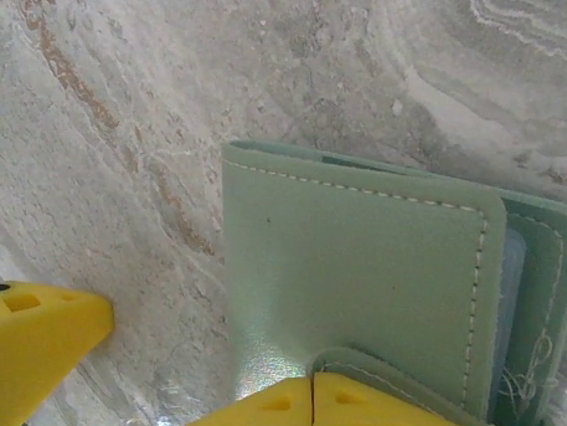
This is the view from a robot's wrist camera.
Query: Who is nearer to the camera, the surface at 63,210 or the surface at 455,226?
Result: The surface at 455,226.
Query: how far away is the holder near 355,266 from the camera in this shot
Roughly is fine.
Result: 0.09 m.
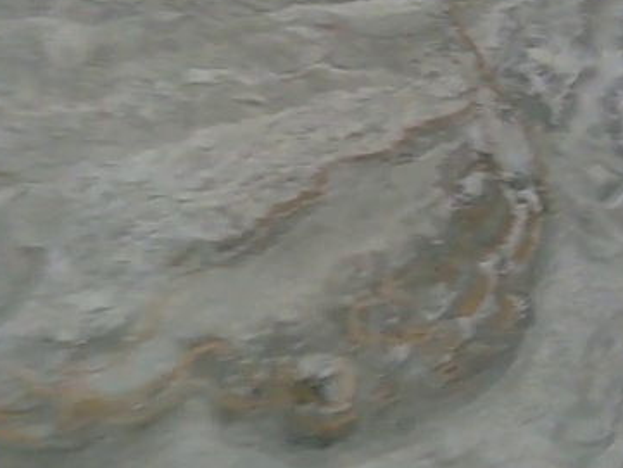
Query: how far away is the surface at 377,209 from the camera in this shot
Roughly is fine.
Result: 0.20 m.
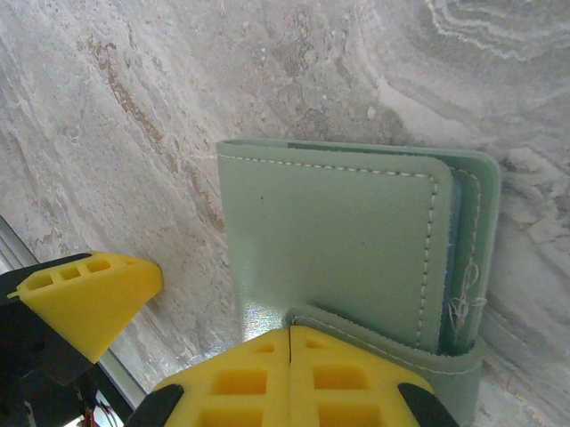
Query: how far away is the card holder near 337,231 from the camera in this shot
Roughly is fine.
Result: 0.08 m.
